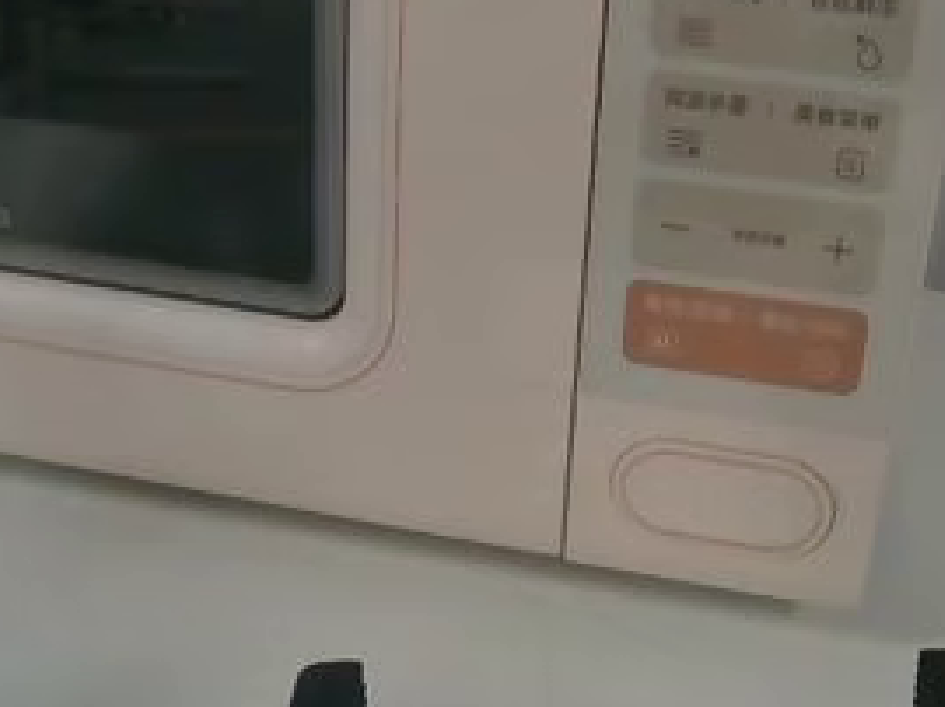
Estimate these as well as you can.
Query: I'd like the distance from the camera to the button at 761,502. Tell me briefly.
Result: The range from the camera to the button at 761,502 is 35.6 cm.
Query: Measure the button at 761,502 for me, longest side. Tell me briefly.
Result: The object referred to as the button at 761,502 is roughly 5.7 cm long.
